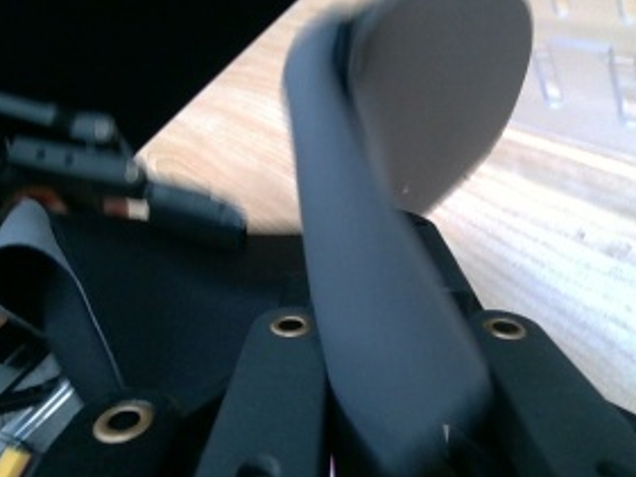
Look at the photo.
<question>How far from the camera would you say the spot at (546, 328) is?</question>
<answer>0.211 metres</answer>
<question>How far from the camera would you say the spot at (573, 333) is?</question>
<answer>0.204 metres</answer>
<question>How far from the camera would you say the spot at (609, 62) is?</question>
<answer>0.204 metres</answer>
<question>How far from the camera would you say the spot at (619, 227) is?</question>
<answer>0.221 metres</answer>
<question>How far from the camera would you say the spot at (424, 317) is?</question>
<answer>0.069 metres</answer>
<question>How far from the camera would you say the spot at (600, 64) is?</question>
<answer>0.206 metres</answer>
